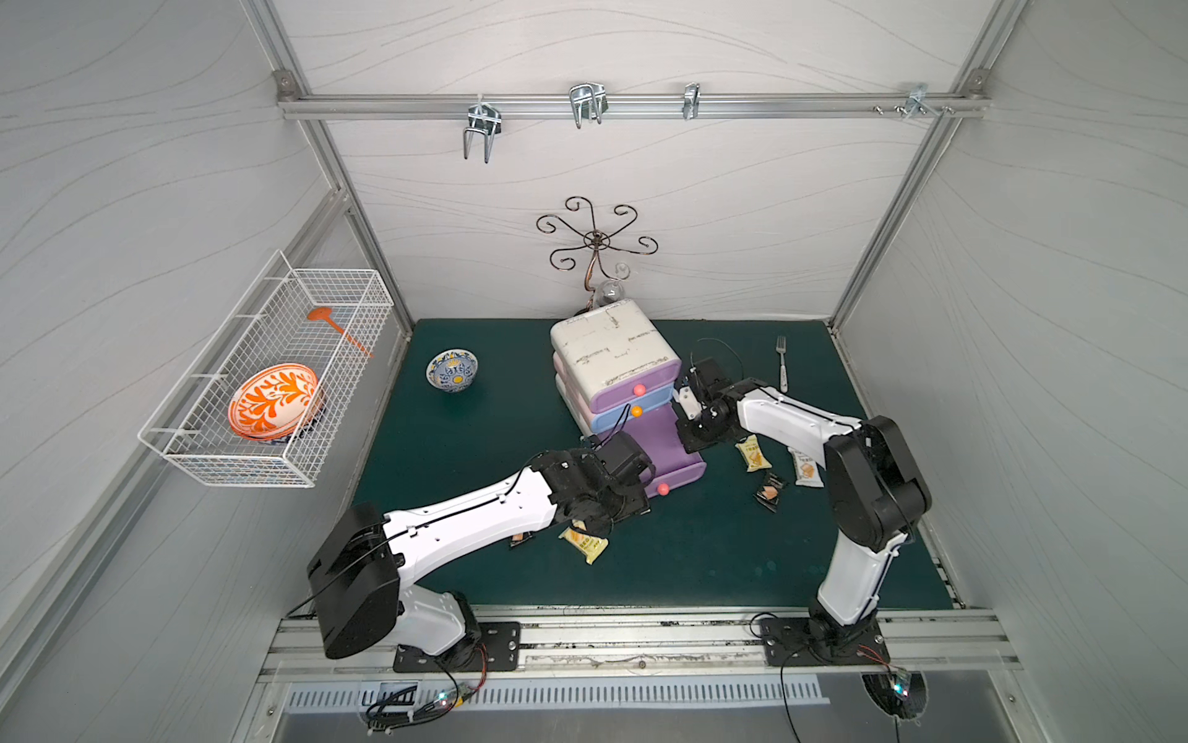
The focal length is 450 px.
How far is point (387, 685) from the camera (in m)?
0.73
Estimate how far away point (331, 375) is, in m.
0.64
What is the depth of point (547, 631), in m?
0.77
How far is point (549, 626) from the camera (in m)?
0.78
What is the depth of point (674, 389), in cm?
92.5
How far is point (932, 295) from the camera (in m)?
0.92
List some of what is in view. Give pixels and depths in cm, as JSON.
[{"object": "black cookie packet", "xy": [768, 495], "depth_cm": 90.9}, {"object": "brown wire mug tree", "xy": [600, 244], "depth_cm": 94.3}, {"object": "white wire basket", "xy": [285, 366], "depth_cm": 64.0}, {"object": "white vent strip", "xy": [489, 693], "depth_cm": 70.9}, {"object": "orange patterned plate", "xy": [278, 400], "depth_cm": 65.2}, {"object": "orange spatula", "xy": [322, 312], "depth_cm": 79.4}]
